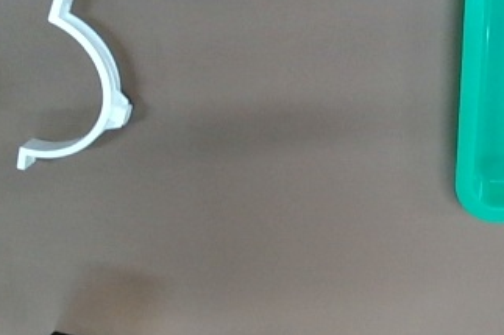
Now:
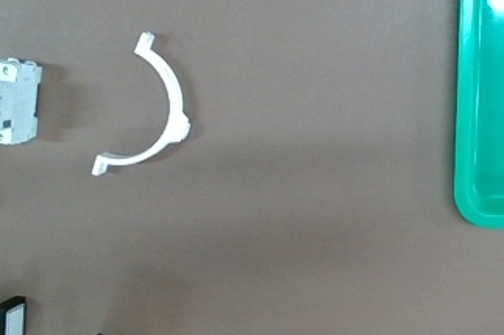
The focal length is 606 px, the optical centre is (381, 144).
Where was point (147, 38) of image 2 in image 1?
[62, 1]
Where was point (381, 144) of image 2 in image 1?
[367, 123]
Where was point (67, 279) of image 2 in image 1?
[10, 277]
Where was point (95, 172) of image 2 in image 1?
[21, 165]
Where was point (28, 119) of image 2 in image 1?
out of view
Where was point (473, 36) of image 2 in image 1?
out of view
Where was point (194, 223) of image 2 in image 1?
[149, 216]
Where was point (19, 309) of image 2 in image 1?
out of view
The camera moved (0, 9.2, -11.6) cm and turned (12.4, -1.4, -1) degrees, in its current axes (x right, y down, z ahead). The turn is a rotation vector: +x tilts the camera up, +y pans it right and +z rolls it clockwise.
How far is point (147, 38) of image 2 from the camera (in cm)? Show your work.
Match in image 1: (62, 1)
Lens distortion: small
With the camera's turn undone = (62, 1) rotated by (-12.4, 1.4, 1) degrees = (90, 130)
Shift in y = 130 - 38 = 92 px
Pixels from centre = 130 - 144 = -14 px
Depth = (focal length * move down - pixels from centre * move ahead) / shift = (606 * 9.2 - (-14) * (-11.6)) / 92 = (5575.2 - 162.4) / 92 = 5412.8 / 92 = 58.8 cm
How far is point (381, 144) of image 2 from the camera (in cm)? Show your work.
Match in image 1: (367, 123)
Lens distortion: small
With the camera's turn undone = (367, 123) rotated by (-12.4, 1.4, 1) degrees = (381, 255)
Shift in y = 255 - 144 = 111 px
Pixels from centre = 255 - 144 = 111 px
Depth = (focal length * move down - pixels from centre * move ahead) / shift = (606 * 9.2 - 111 * (-11.6)) / 111 = (5575.2 - (-1287.6)) / 111 = 6862.8 / 111 = 61.8 cm
